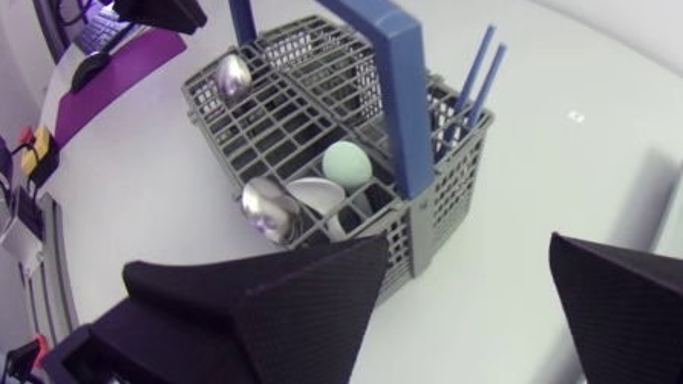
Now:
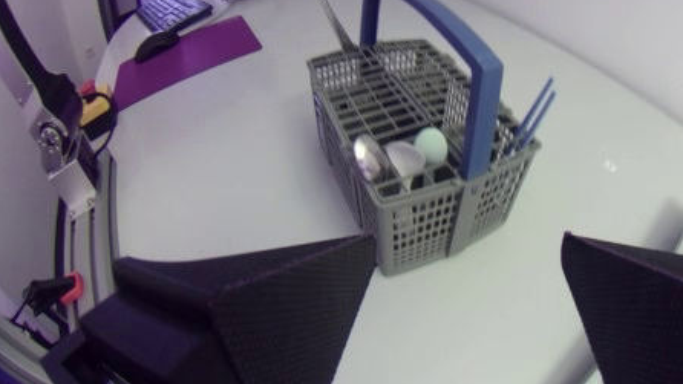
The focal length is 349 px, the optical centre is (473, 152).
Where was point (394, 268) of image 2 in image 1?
hidden
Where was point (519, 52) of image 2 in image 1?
[464, 3]
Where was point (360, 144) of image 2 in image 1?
moved
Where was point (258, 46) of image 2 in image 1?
[183, 47]
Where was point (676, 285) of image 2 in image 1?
on the gripper
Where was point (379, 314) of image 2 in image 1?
hidden
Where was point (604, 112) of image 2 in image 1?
[565, 56]
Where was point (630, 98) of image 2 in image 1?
[593, 38]
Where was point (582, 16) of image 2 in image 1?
out of view
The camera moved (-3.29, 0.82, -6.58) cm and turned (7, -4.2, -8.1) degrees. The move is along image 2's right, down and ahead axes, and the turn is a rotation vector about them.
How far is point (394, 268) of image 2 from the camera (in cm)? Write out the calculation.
Same point in image 1: hidden, so can't triangulate
Depth by eye: about 29.3 cm
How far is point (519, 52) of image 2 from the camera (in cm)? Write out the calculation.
Same point in image 1: (464, 3)
Lens distortion: too large to triangulate
Depth by eye: about 69.8 cm
